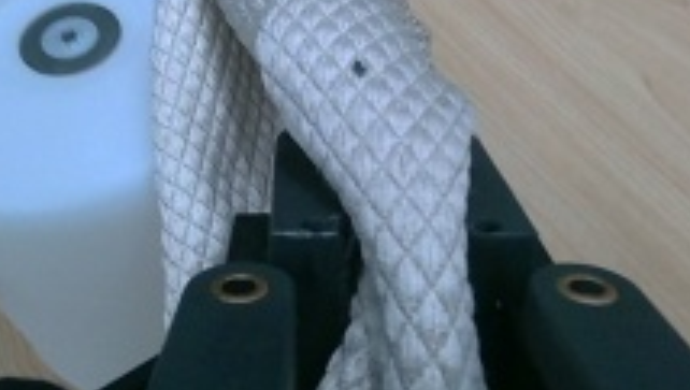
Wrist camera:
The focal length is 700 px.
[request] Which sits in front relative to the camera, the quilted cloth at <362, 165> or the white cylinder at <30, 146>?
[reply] the quilted cloth
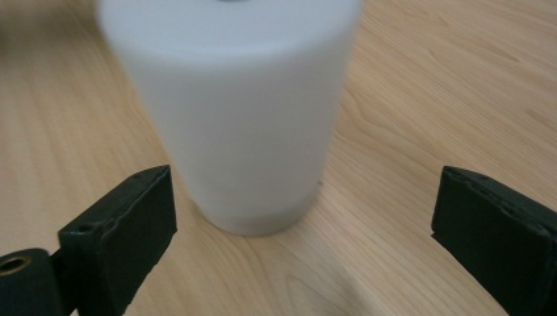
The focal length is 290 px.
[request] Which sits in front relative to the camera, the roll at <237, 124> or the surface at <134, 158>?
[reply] the roll at <237, 124>
